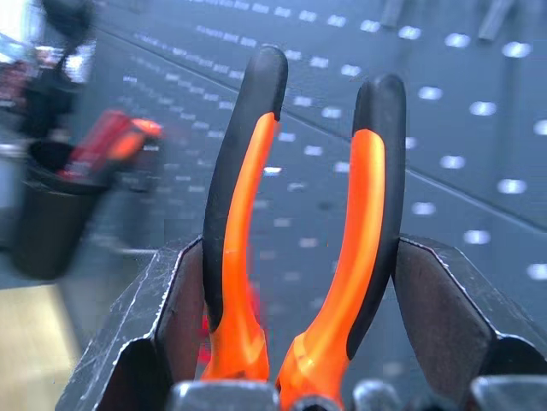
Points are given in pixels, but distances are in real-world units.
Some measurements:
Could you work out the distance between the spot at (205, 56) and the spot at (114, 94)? About 213 mm
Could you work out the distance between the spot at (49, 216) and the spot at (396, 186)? About 306 mm
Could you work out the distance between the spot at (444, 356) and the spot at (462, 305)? About 13 mm
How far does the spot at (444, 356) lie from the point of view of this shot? About 69 mm
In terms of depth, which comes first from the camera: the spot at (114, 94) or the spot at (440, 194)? The spot at (440, 194)
